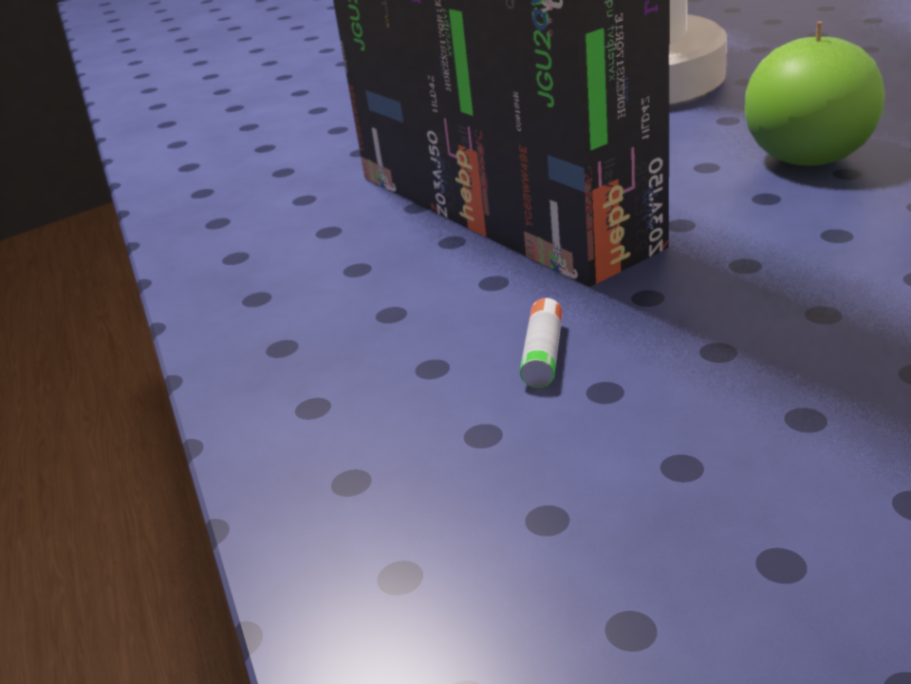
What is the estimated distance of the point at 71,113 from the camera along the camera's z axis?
9.798ft

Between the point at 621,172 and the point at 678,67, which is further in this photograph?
the point at 678,67

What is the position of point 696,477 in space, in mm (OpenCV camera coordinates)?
(86, 48, 342)

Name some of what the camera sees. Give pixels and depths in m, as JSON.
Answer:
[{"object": "battery", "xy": [541, 343], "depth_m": 0.402}]

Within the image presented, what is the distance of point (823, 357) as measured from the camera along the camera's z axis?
39.4 centimetres

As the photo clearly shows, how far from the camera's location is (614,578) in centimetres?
30.7

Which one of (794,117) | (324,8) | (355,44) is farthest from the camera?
(324,8)

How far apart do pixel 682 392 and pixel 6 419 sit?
207.0cm

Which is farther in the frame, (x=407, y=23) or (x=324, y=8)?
(x=324, y=8)

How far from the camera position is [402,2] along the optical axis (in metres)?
0.50

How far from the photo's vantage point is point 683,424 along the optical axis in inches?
14.50

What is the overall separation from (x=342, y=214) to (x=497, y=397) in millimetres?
219

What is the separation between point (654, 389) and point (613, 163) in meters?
0.11

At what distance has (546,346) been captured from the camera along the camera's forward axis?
401 mm

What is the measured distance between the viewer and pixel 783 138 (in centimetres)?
52.7

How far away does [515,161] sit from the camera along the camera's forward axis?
18.57 inches

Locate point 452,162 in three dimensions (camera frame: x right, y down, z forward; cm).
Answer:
(-0.2, -9.7, 52.0)

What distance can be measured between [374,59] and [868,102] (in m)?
0.27
